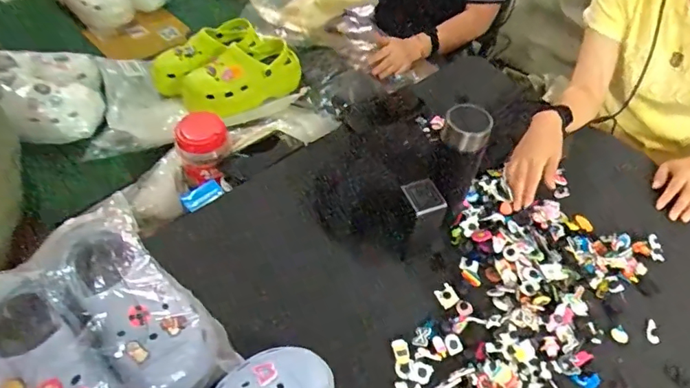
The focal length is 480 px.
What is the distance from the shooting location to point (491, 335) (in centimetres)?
63.8

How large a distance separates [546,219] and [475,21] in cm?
64.8

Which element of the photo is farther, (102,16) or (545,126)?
(102,16)

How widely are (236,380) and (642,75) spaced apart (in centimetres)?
86.0

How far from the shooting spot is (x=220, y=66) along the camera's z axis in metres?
0.91

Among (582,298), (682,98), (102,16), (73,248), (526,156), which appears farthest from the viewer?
(102,16)

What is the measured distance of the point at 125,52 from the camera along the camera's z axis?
44.47 inches

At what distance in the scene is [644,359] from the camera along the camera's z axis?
2.068 ft

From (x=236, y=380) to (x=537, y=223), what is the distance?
1.652ft

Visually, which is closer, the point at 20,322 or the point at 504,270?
the point at 20,322

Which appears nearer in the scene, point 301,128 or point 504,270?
point 504,270

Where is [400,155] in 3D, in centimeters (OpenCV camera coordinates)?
(9.3, -6.4, 80.9)

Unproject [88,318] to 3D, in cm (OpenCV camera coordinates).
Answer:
(-27.5, 13.3, 51.4)

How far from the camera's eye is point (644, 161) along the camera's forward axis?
96.0 centimetres

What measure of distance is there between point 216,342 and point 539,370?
1.335 ft

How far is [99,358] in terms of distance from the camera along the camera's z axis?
1.632 ft

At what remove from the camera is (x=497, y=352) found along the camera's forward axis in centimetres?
62.0

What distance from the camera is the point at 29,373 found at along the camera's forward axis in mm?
486

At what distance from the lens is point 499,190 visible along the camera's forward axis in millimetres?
776

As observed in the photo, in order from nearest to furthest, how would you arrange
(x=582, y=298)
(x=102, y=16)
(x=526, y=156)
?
1. (x=582, y=298)
2. (x=526, y=156)
3. (x=102, y=16)

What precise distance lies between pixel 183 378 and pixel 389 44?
2.726 feet

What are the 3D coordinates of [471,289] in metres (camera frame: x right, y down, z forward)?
(0.181, 0.137, 0.683)

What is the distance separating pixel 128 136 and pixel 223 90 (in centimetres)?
19.5
